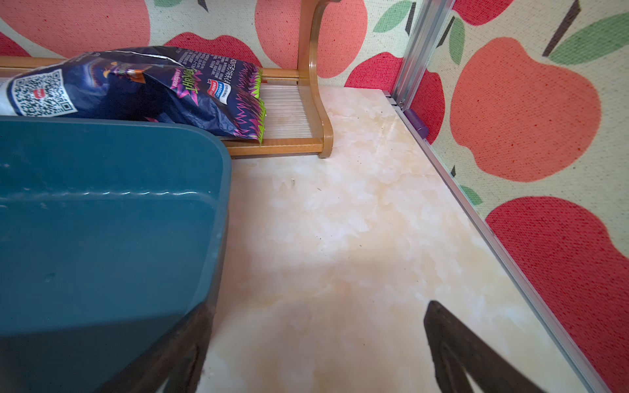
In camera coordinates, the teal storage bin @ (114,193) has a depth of 7.6 in.
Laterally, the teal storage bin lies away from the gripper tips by 7.1 in left.
